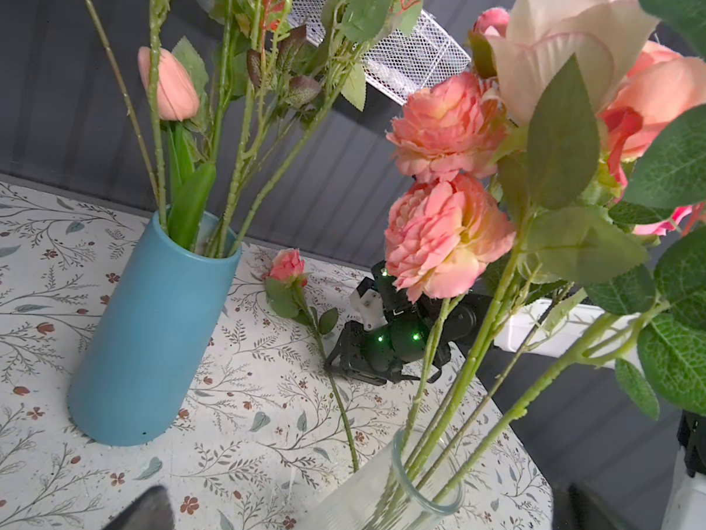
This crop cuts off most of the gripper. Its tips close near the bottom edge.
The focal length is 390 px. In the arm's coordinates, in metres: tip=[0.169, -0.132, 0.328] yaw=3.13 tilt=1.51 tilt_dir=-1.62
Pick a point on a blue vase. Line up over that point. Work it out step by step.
Blue vase: pixel (132, 379)
Going straight down, the gripper lands: below the image
Gap right in the image ≈ -0.086 m
Gap up in the image ≈ 0.192 m
Image right, in the arm's axes = (cos(yaw), sin(yaw)) = (cos(3.13), sin(3.13)) = (-1.000, 0.012)
Image up, in the arm's axes = (-sin(yaw), cos(yaw)) = (-0.012, -1.000)
Move = gap right × image right + gap up × image up = -0.086 × (-1.000, 0.012) + 0.192 × (-0.012, -1.000) = (0.084, -0.193) m
New position = tip + move = (0.169, -0.132) + (0.084, -0.193) = (0.253, -0.325) m
Length of the move = √(0.084² + (-0.193)²) = 0.210 m
Lined up before moving (within 0.02 m)? 0.210 ≥ 0.02, so no
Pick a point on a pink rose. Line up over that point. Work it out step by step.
Pink rose: pixel (448, 233)
Going straight down, the gripper lands: below the image
Gap right in the image ≈ 0.037 m
Gap up in the image ≈ 0.136 m
Image right, in the arm's axes = (cos(yaw), sin(yaw)) = (cos(3.13), sin(3.13)) = (-1.000, 0.012)
Image up, in the arm's axes = (-sin(yaw), cos(yaw)) = (-0.012, -1.000)
Move = gap right × image right + gap up × image up = 0.037 × (-1.000, 0.012) + 0.136 × (-0.012, -1.000) = (-0.039, -0.136) m
New position = tip + move = (0.169, -0.132) + (-0.039, -0.136) = (0.130, -0.268) m
Length of the move = √((-0.039)² + (-0.136)²) = 0.141 m
Lined up before moving (within 0.02 m)? 0.141 ≥ 0.02, so no
